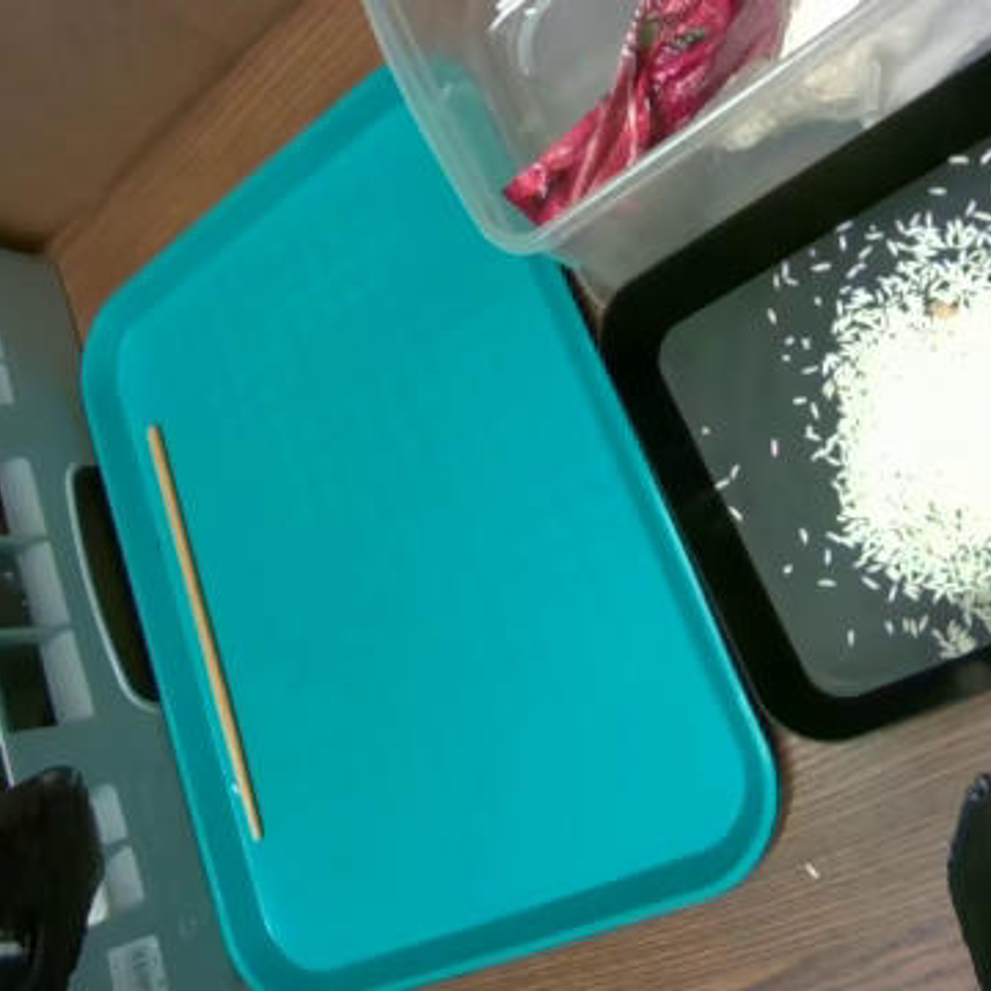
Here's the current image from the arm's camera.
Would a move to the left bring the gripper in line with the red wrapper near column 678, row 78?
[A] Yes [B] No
[B] No
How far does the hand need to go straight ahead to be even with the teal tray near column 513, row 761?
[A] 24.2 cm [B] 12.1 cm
[A] 24.2 cm
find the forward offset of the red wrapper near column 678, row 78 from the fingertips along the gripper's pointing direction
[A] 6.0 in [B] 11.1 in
[B] 11.1 in
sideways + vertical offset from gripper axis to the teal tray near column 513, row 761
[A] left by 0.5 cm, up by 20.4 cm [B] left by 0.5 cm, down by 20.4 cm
[B] left by 0.5 cm, down by 20.4 cm
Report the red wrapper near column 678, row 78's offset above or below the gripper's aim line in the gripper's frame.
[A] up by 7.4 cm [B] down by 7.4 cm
[A] up by 7.4 cm
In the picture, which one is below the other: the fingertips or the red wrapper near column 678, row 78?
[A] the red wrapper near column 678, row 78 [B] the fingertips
[B] the fingertips
